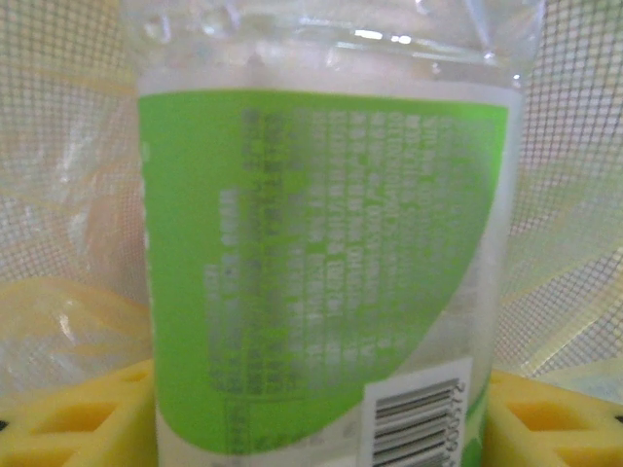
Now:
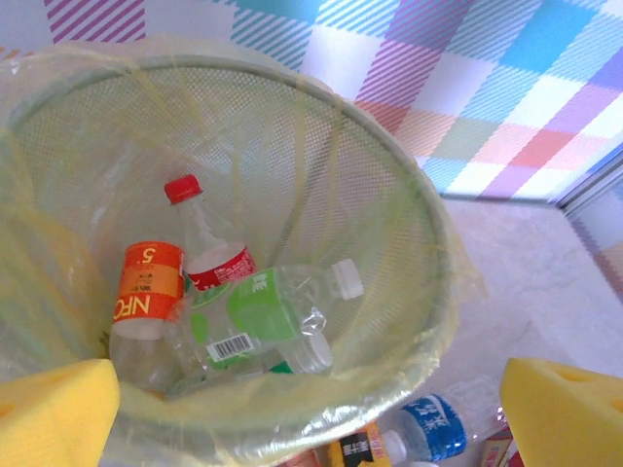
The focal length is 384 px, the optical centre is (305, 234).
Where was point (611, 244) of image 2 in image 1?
out of view
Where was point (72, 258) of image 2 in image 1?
[54, 309]
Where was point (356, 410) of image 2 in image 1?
out of view
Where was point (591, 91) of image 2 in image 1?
out of view
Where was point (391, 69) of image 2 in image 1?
out of view
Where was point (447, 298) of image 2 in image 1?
out of view
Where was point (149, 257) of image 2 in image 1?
hidden
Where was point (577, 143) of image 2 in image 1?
out of view
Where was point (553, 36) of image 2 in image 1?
out of view
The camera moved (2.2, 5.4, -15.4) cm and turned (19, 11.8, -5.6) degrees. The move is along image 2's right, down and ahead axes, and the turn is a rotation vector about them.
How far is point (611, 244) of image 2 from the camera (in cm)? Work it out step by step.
Match in image 1: out of view, so can't triangulate
Depth ≈ 78.3 cm
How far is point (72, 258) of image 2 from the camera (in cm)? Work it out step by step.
Match in image 1: (54, 309)
Lens distortion: small
With the camera's turn undone = (54, 309) rotated by (-19, -11.8, 5.6) degrees = (-144, 448)
Shift in x = -144 − 72 = -216 px
Pixels from centre = -144 − 305 = -449 px
Depth = (focal length × move right − pixels from centre × move ahead) / shift = (384 × 2.2 − (-449) × (-15.4)) / (-216) = (844.8 − 6914.6) / (-216) = -6069.8 / (-216) = 28.1 cm
